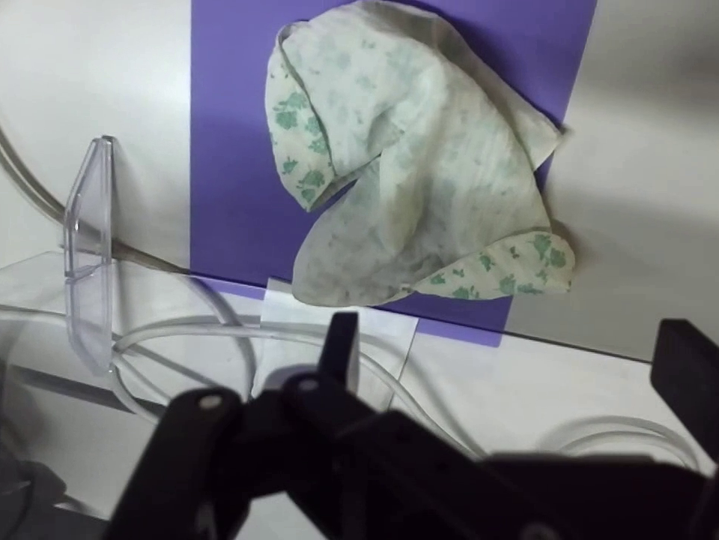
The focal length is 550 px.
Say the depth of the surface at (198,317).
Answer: 0.480 m
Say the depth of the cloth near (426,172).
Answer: 0.357 m
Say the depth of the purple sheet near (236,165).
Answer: 0.419 m
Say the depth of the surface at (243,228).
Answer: 0.439 m
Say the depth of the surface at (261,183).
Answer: 0.421 m
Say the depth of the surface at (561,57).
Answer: 0.350 m
